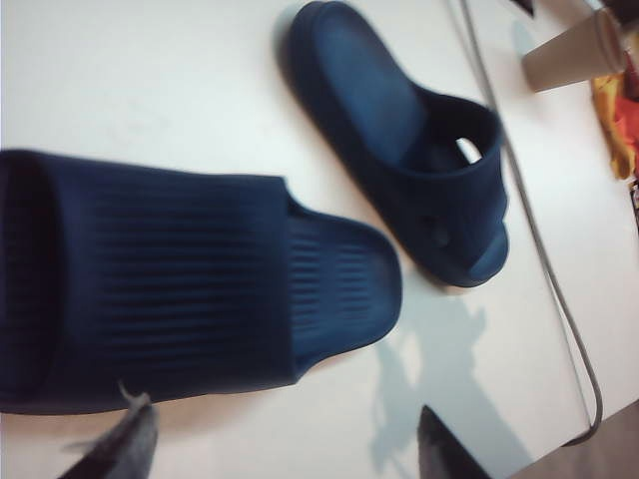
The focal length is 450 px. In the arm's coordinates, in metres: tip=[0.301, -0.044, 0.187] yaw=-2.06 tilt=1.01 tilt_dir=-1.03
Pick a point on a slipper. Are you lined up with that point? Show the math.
Slipper: at (176, 284)
Where the gripper would land if lowered straight down: (117, 401)
Error right in the image: about 0.007 m
Error up in the image: about 0.043 m
Image right, in the arm's axes = (cos(yaw), sin(yaw)) = (cos(-2.06), sin(-2.06)) = (-0.470, -0.883)
Image up, in the arm's axes = (-sin(yaw), cos(yaw)) = (0.883, -0.470)
Move = error right * image right + error up * image up = 0.007 * (-0.470, -0.883) + 0.043 * (0.883, -0.470) = (0.035, -0.026) m
New position = tip + move = (0.301, -0.044) + (0.035, -0.026) = (0.336, -0.070) m
Distance to move = sqrt(0.035^2 + (-0.026)^2) = 0.044 m
Lined up (within 0.02 m)? 0.044 >= 0.02, so no
